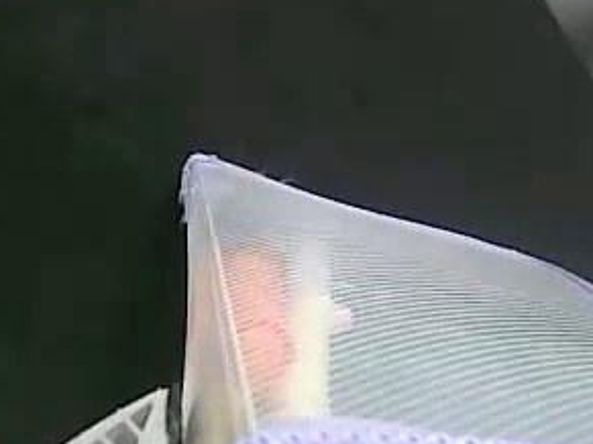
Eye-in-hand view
Input: Can you tell me which is farther away, the point at (184, 174) or the point at (447, 168)?
Output: the point at (447, 168)
Input: Please tell me the depth of the point at (243, 102) as seen from the camera.
Output: 32.5 cm
Input: What's the depth of the point at (200, 66) in this frame?
Output: 32.0 cm
Input: distance camera the point at (98, 159)
Output: 28.8 cm
Input: the camera and the point at (139, 70) more than 13 cm apart? True or false?
Output: true
Input: Range to the point at (35, 90)?
Output: 28.4 cm
Input: If you stretched a string from the point at (139, 70) straight to the point at (35, 90), how long would it be?
Output: 3.7 cm
Input: Between the point at (98, 159) and the point at (184, 174), what's the distance?
Output: 2.7 cm
